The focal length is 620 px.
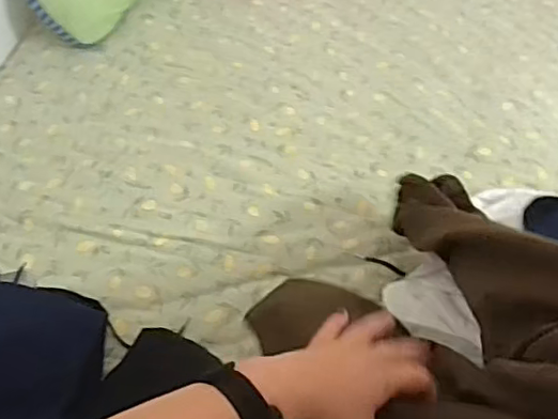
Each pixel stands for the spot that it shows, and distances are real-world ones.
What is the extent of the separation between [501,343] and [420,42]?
32.43 inches

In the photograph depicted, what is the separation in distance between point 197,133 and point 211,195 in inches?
5.25

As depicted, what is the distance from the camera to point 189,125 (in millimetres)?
1086

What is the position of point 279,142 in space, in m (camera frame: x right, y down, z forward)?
(-0.001, -0.114, 1.070)

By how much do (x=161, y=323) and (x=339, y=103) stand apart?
0.522 metres

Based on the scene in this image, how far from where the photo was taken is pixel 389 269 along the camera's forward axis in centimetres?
94.8

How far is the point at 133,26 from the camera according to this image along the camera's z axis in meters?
1.223

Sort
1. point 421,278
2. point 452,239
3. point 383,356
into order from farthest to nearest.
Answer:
point 421,278
point 452,239
point 383,356

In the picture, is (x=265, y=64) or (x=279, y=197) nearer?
(x=279, y=197)

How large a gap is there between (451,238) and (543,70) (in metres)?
0.686

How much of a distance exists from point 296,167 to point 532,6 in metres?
0.662

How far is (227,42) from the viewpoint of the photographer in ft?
4.000

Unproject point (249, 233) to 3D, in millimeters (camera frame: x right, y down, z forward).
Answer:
(-47, 38, 961)

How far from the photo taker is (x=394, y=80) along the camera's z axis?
1.189m

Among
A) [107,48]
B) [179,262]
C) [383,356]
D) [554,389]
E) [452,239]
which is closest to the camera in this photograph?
[554,389]

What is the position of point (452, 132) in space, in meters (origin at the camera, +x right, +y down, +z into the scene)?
(0.307, -0.137, 1.120)

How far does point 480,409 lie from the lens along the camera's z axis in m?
0.412

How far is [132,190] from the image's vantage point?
3.279 ft

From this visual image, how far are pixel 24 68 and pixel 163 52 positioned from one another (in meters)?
0.261

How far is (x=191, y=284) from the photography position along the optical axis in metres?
0.908

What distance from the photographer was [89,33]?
3.891 feet

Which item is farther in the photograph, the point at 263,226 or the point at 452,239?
the point at 263,226

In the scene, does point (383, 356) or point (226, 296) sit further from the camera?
point (226, 296)
